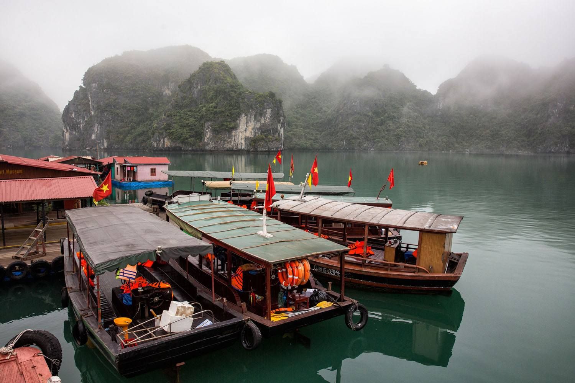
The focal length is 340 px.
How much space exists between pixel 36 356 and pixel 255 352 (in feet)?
13.4

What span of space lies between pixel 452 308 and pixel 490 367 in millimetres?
3013

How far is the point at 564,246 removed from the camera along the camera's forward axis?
17.3 m

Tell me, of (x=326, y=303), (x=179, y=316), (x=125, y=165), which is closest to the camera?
(x=179, y=316)

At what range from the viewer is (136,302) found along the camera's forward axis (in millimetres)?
6836

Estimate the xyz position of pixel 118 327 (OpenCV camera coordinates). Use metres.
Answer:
(-3.31, 2.67, 6.74)

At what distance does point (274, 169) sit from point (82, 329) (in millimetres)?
50026

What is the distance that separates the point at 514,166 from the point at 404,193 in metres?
43.4

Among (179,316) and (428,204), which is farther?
(428,204)

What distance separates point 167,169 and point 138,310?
2237 centimetres

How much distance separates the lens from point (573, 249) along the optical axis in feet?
55.1

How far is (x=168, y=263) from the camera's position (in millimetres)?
10078

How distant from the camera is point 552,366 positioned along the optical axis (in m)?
7.81

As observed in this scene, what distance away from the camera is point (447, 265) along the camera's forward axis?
1119 centimetres

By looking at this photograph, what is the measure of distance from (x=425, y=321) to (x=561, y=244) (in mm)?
12667

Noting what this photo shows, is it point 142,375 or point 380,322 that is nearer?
point 142,375

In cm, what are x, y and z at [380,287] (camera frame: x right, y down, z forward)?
(295, 304, 1091)

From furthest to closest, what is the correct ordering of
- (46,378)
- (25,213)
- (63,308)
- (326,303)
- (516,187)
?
(516,187) → (25,213) → (63,308) → (326,303) → (46,378)

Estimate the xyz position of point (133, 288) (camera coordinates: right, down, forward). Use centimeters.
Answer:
(-321, 203, 716)

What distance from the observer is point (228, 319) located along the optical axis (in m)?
7.08

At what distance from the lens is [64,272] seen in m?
9.53

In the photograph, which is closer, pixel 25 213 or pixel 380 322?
pixel 380 322

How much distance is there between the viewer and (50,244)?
1254cm
